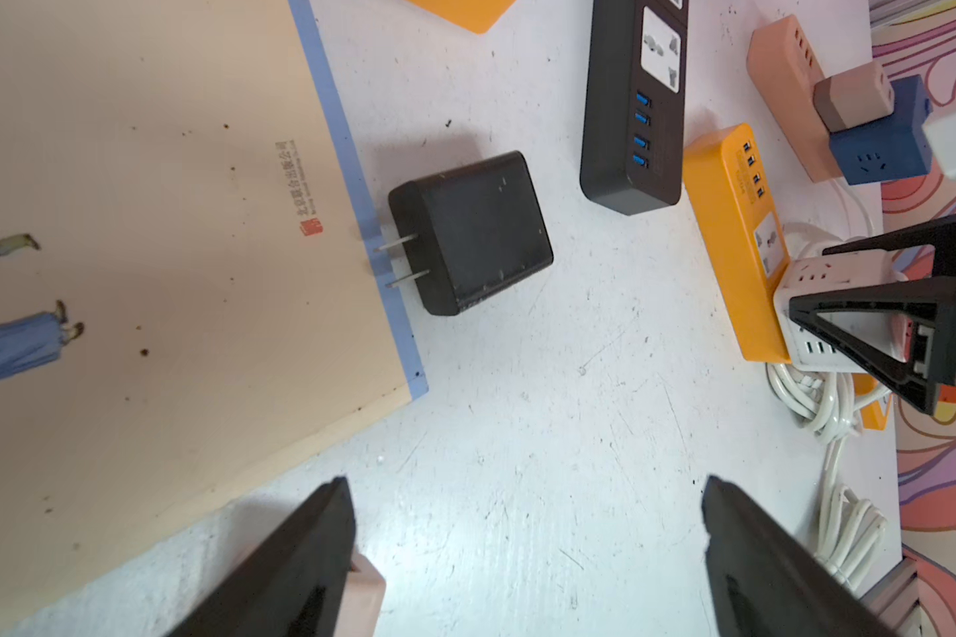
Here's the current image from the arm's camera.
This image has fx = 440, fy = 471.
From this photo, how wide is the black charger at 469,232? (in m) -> about 0.055 m
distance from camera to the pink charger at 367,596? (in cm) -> about 13.2 cm
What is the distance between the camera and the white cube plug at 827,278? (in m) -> about 0.280 m
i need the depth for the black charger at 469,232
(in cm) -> about 16.4 cm
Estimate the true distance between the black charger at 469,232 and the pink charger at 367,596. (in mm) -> about 111 mm
